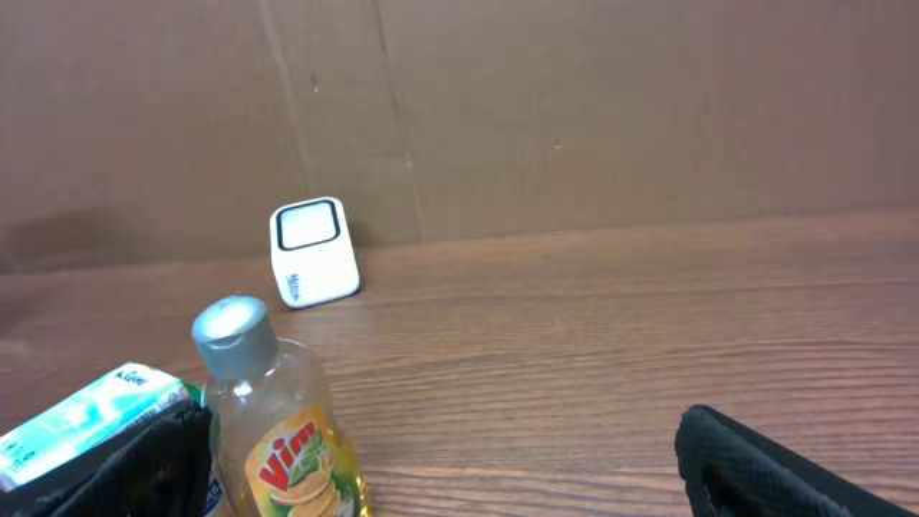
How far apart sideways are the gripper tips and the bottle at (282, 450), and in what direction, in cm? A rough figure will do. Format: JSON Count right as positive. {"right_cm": -8}
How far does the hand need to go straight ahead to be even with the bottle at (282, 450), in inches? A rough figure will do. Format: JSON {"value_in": 3}
